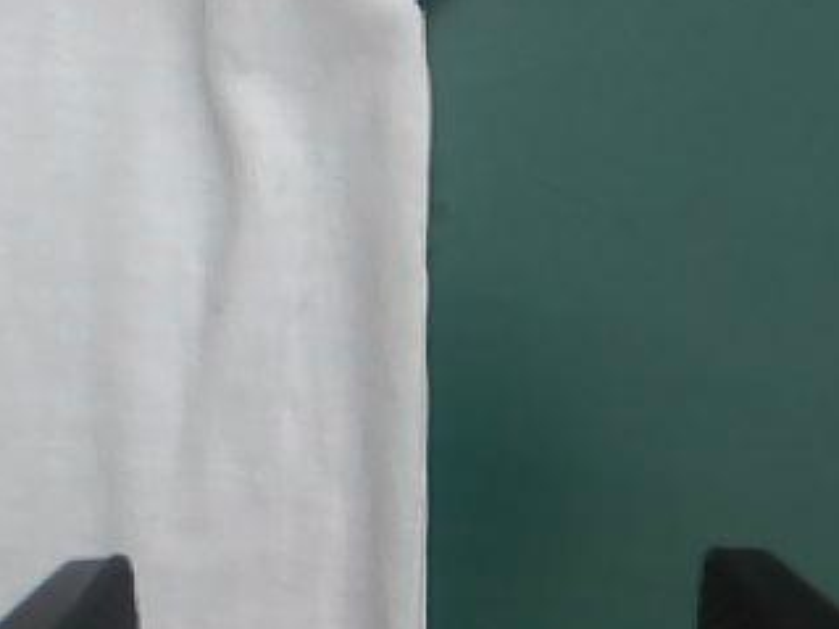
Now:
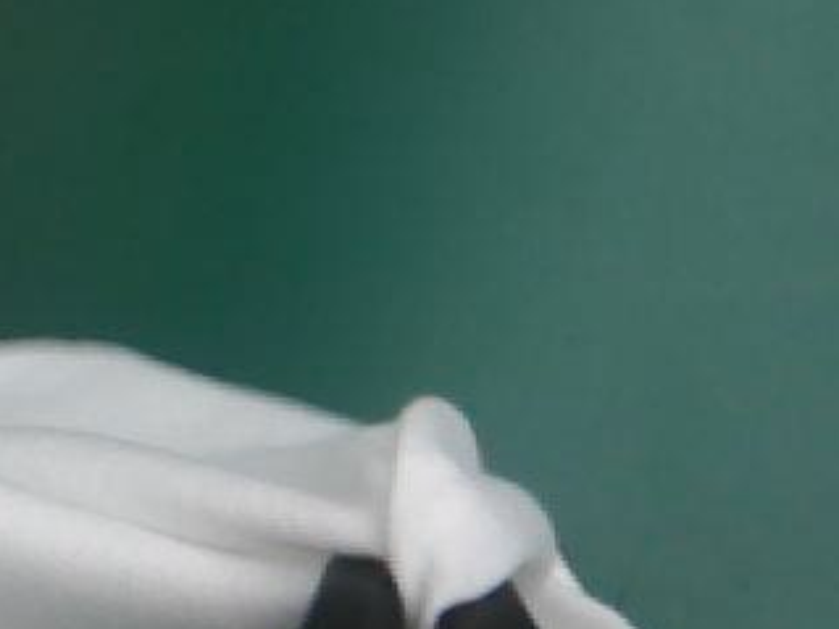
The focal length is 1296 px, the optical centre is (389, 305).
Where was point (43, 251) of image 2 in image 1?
out of view
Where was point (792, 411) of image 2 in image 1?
out of view
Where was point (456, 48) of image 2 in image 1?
out of view
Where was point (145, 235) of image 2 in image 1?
out of view
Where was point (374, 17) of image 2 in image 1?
out of view
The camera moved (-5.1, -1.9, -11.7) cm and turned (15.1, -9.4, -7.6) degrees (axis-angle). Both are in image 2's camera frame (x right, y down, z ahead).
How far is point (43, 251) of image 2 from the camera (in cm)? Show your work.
In image 1: out of view, so can't triangulate
Estimated depth ≈ 44.1 cm
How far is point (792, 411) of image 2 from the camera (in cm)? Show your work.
In image 1: out of view, so can't triangulate
Estimated depth ≈ 39.1 cm
